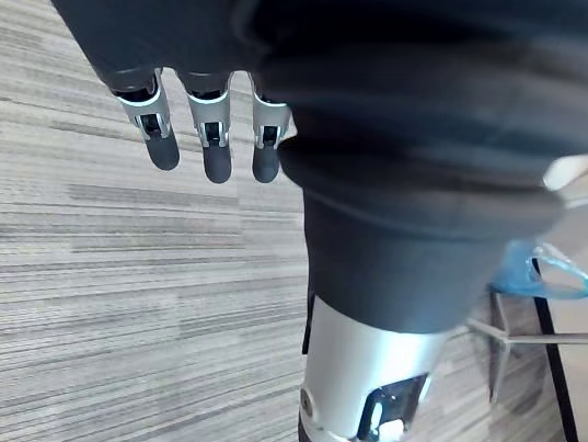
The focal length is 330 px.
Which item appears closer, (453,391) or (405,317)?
(405,317)

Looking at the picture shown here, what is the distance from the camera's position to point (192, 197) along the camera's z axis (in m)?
0.656

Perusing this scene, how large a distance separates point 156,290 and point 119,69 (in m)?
0.551

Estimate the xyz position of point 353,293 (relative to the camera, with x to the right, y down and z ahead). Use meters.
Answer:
(0.012, 0.014, 0.066)

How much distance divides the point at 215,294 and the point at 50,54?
19.81 inches

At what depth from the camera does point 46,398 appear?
1.491 ft

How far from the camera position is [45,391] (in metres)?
0.455

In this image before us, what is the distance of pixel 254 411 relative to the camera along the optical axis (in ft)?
2.119

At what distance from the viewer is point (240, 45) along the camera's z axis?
2.73 inches

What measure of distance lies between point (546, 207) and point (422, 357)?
0.117ft

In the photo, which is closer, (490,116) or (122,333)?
(490,116)

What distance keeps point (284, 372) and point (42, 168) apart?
58.4cm

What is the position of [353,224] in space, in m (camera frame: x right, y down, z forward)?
(0.011, 0.001, 0.061)

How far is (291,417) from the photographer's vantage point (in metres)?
0.695

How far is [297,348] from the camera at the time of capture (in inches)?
29.19

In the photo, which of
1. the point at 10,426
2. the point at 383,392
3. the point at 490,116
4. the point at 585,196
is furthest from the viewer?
the point at 585,196

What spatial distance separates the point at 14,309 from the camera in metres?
0.452

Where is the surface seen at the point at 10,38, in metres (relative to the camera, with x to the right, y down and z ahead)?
(-0.452, -0.290, 0.510)

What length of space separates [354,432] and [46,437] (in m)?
0.572

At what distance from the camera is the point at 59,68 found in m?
0.546

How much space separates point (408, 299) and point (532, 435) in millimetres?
1918

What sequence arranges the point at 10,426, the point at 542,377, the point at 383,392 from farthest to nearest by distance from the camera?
1. the point at 542,377
2. the point at 10,426
3. the point at 383,392

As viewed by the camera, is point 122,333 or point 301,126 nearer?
point 301,126
